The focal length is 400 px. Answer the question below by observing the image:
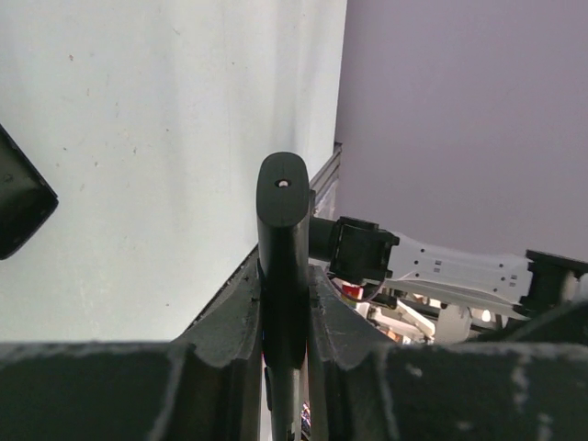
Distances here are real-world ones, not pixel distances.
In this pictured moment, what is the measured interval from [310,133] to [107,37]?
433 mm

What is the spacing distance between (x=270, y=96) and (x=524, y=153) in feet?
1.776

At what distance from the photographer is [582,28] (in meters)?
0.622

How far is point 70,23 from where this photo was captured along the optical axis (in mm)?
185

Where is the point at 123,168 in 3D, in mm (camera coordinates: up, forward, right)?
(32, 239, -104)

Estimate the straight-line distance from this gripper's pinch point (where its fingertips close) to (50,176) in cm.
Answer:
13.1

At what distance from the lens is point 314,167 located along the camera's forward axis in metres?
0.688

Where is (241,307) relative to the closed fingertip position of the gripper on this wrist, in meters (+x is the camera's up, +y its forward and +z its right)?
(-0.003, -0.050, -0.011)

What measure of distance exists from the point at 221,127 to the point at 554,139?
64.2 cm

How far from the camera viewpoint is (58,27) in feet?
0.590

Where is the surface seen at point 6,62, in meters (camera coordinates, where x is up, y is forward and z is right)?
(0.065, 0.161, -0.119)

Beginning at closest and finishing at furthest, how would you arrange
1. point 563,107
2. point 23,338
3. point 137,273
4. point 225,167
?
1. point 23,338
2. point 137,273
3. point 225,167
4. point 563,107

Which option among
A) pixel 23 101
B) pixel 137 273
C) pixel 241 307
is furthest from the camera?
pixel 137 273

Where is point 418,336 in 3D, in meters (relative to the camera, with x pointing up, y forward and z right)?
(-0.442, 1.499, 0.473)

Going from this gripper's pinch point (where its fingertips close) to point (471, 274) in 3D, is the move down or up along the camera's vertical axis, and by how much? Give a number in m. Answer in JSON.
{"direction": "down", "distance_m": 0.054}

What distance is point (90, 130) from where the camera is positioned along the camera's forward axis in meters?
0.210

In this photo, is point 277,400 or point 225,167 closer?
point 277,400

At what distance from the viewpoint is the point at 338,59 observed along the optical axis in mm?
696

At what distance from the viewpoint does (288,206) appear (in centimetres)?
10.2

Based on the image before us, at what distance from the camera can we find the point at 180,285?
333 millimetres

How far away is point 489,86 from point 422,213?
0.276 meters

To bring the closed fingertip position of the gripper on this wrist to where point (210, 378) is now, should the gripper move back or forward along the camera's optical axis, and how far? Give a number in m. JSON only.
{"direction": "back", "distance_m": 0.104}

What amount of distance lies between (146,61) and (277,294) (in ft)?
0.639

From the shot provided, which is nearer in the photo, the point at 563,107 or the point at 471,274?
the point at 471,274

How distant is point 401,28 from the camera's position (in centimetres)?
70.4

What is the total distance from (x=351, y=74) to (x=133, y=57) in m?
0.605

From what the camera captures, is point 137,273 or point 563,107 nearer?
point 137,273
